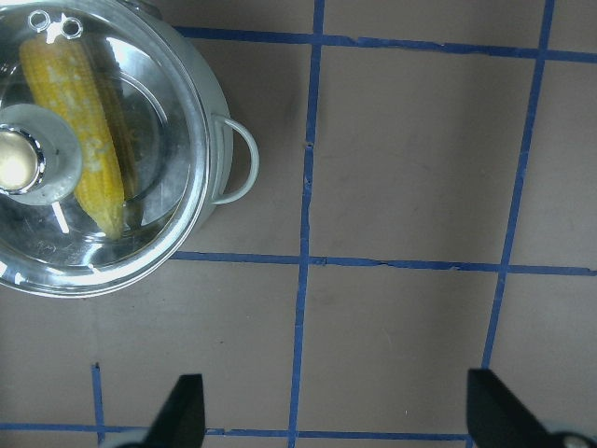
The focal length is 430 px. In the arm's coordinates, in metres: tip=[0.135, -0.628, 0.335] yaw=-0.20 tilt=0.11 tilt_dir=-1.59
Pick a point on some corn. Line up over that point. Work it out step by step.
Corn: pixel (79, 121)
Spot straight below the gripper: (306, 218)
Offset right in the picture: about -0.194 m
Offset up in the picture: about 0.105 m
Picture right, in the arm's axes = (cos(yaw), sin(yaw)) = (cos(-0.20), sin(-0.20)) = (0.980, -0.199)
Picture up, in the arm's axes = (-sin(yaw), cos(yaw)) = (0.199, 0.980)
Move = offset right * picture right + offset up * picture up = -0.194 * (0.980, -0.199) + 0.105 * (0.199, 0.980) = (-0.169, 0.142) m
New position = tip + move = (0.135, -0.628) + (-0.169, 0.142) = (-0.034, -0.486) m
Length of the move = sqrt((-0.169)^2 + 0.142^2) = 0.221 m
Lined up before moving (within 0.02 m)? 0.221 >= 0.02, so no
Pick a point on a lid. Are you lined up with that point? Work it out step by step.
Lid: pixel (148, 197)
Spot straight below the gripper: (306, 218)
Offset right in the picture: about -0.155 m
Offset up in the picture: about 0.034 m
Picture right, in the arm's axes = (cos(yaw), sin(yaw)) = (cos(-0.20), sin(-0.20)) = (0.980, -0.199)
Picture up, in the arm's axes = (-sin(yaw), cos(yaw)) = (0.199, 0.980)
Move = offset right * picture right + offset up * picture up = -0.155 * (0.980, -0.199) + 0.034 * (0.199, 0.980) = (-0.145, 0.064) m
New position = tip + move = (0.135, -0.628) + (-0.145, 0.064) = (-0.010, -0.564) m
Length of the move = sqrt((-0.145)^2 + 0.064^2) = 0.158 m
Lined up (within 0.02 m)? 0.158 >= 0.02, so no
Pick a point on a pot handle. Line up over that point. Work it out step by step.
Pot handle: pixel (241, 161)
Spot straight below the gripper: (306, 218)
Offset right in the picture: about -0.070 m
Offset up in the picture: about 0.065 m
Picture right, in the arm's axes = (cos(yaw), sin(yaw)) = (cos(-0.20), sin(-0.20)) = (0.980, -0.199)
Picture up, in the arm's axes = (-sin(yaw), cos(yaw)) = (0.199, 0.980)
Move = offset right * picture right + offset up * picture up = -0.070 * (0.980, -0.199) + 0.065 * (0.199, 0.980) = (-0.056, 0.078) m
New position = tip + move = (0.135, -0.628) + (-0.056, 0.078) = (0.079, -0.550) m
Length of the move = sqrt((-0.056)^2 + 0.078^2) = 0.096 m
Lined up before moving (within 0.02 m)? 0.096 >= 0.02, so no
